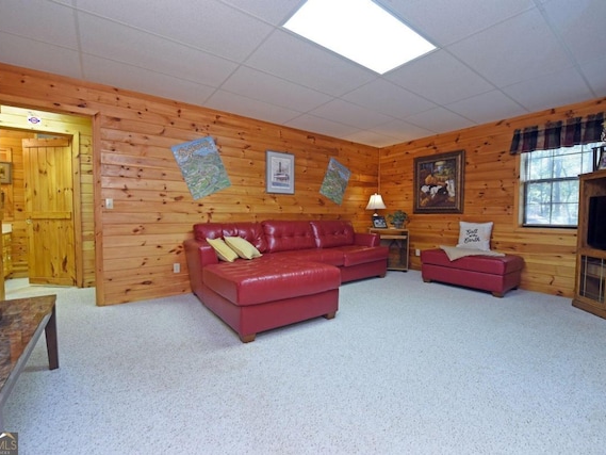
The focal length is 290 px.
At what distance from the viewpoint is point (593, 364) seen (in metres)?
1.98

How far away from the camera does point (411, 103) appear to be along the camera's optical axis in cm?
345

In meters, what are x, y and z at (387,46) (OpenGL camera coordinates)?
(0.65, 1.41, -2.30)

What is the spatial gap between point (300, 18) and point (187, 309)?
2700 mm

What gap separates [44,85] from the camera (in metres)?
2.61

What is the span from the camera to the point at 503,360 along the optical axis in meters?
2.00

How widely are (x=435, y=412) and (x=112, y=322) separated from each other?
2596mm

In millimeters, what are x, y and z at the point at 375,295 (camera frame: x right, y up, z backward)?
(843, -804, -3459)

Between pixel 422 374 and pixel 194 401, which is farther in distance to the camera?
pixel 422 374

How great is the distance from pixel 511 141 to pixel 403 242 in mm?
2028

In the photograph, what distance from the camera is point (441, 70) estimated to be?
8.73ft

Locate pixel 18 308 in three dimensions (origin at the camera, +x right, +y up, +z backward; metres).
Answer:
(-1.56, -0.44, -1.52)

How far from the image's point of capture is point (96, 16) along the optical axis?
6.09 ft

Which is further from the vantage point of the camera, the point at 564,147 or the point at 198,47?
the point at 564,147

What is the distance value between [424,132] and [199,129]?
3367mm

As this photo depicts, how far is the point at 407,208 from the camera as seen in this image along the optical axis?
17.1ft

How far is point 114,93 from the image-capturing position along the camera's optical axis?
294cm

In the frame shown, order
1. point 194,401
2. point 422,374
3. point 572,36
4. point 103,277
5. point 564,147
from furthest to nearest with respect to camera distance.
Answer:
point 564,147 > point 103,277 > point 572,36 > point 422,374 > point 194,401

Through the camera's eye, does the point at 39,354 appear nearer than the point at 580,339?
Yes

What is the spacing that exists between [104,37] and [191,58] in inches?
24.0

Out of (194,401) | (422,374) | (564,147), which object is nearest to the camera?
(194,401)

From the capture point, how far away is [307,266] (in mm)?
2590

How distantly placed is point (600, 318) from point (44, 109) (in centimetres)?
559
